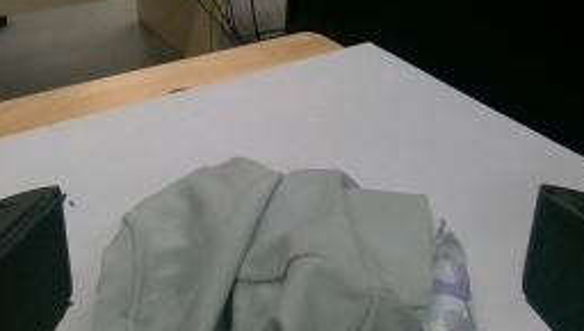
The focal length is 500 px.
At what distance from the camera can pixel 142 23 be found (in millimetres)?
1917

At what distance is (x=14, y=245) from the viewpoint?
0.071 metres

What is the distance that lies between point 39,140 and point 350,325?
31.5cm

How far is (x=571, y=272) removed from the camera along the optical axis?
0.087 meters

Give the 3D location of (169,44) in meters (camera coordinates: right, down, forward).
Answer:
(-0.451, -0.445, 1.797)

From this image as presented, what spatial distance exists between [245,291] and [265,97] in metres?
0.286

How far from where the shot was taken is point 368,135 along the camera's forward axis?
45.4cm

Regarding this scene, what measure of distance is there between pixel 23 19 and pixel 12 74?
1.483 feet

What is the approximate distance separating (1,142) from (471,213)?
1.236 ft

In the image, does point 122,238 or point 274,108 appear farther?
point 274,108

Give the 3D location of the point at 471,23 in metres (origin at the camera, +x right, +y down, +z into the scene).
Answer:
(0.262, -0.208, 0.761)

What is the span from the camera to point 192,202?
0.288 metres

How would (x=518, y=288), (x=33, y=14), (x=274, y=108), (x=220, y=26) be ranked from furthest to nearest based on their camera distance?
(x=33, y=14), (x=220, y=26), (x=274, y=108), (x=518, y=288)

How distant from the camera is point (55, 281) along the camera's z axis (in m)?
0.084

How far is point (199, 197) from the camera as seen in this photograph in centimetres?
28.5

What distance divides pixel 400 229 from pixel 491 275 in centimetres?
10.3

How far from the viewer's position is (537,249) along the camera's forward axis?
0.095 meters

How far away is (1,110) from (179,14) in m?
1.315

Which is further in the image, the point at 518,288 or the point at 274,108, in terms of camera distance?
the point at 274,108

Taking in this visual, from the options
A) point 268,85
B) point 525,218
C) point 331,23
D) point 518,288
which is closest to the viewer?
point 518,288

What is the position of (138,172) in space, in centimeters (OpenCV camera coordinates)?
(-12.1, 0.5, 37.9)

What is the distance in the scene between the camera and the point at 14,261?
71mm

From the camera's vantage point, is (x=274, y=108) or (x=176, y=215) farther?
(x=274, y=108)
